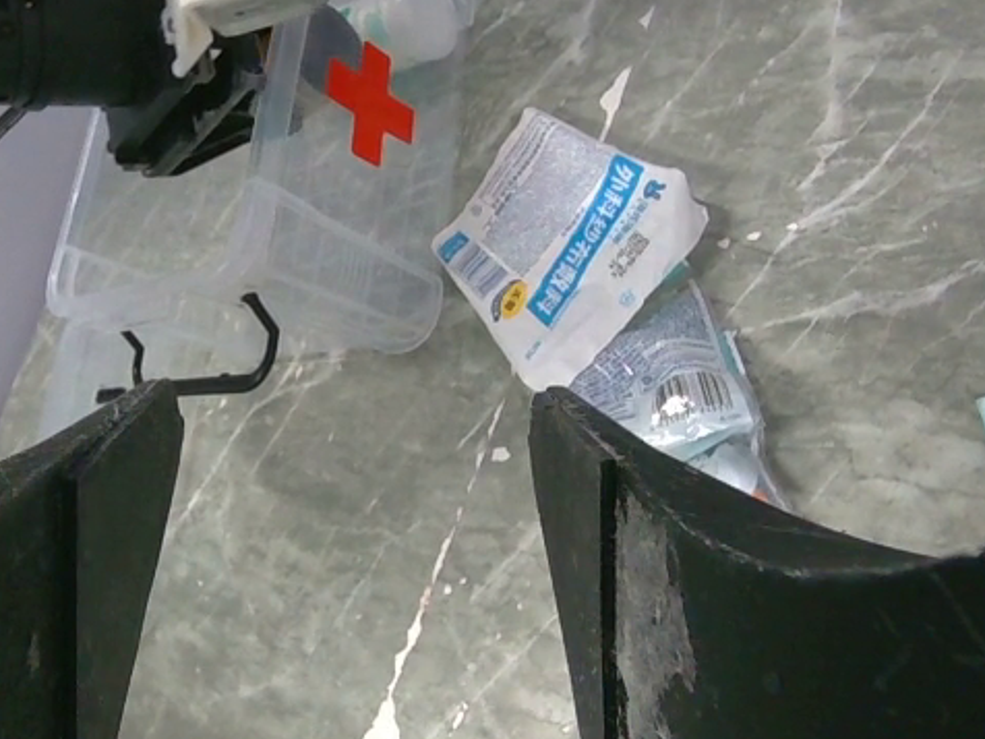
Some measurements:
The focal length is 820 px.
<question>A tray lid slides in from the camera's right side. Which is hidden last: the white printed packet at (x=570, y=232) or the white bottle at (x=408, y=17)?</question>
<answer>The white bottle</answer>
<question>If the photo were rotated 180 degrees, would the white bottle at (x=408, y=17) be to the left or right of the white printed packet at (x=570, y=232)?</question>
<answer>Right</answer>
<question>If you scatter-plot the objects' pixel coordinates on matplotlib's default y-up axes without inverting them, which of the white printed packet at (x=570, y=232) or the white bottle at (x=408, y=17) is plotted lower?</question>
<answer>The white bottle</answer>
